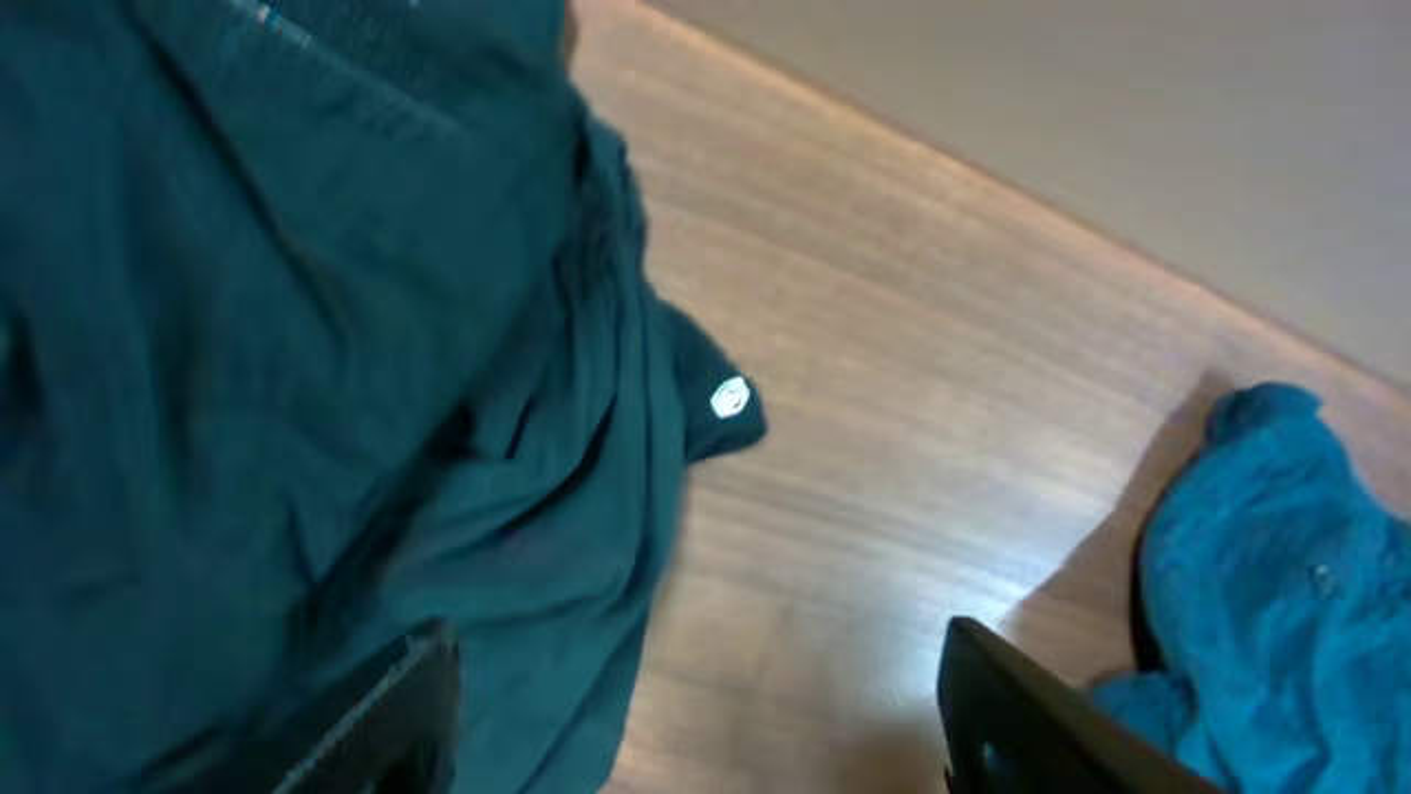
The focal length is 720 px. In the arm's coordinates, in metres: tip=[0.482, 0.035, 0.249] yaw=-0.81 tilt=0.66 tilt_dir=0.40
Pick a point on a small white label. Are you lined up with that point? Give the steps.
Small white label: pixel (733, 395)
Going straight down, the gripper lands at: (571, 557)
Error right in the image: about 0.080 m
Error up in the image: about 0.075 m
Image right, in the arm's axes = (cos(yaw), sin(yaw)) = (cos(-0.81), sin(-0.81)) = (0.689, -0.724)
Image up, in the arm's axes = (-sin(yaw), cos(yaw)) = (0.724, 0.689)
Move = error right * image right + error up * image up = 0.080 * (0.689, -0.724) + 0.075 * (0.724, 0.689) = (0.109, -0.006) m
New position = tip + move = (0.482, 0.035) + (0.109, -0.006) = (0.591, 0.029) m
Length of the move = sqrt(0.109^2 + (-0.006)^2) = 0.109 m
Lined up (within 0.02 m)? 0.109 >= 0.02, so no
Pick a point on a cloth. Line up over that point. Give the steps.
Cloth: pixel (360, 382)
Going straight down, the gripper lands at: (571, 557)
Error right in the image: about -0.072 m
Error up in the image: about 0.058 m
Image right, in the arm's axes = (cos(yaw), sin(yaw)) = (cos(-0.81), sin(-0.81)) = (0.689, -0.724)
Image up, in the arm's axes = (-sin(yaw), cos(yaw)) = (0.724, 0.689)
Move = error right * image right + error up * image up = -0.072 * (0.689, -0.724) + 0.058 * (0.724, 0.689) = (-0.008, 0.092) m
New position = tip + move = (0.482, 0.035) + (-0.008, 0.092) = (0.474, 0.127) m
Length of the move = sqrt((-0.008)^2 + 0.092^2) = 0.092 m
Lined up before the move (within 0.02 m)? 0.092 >= 0.02, so no
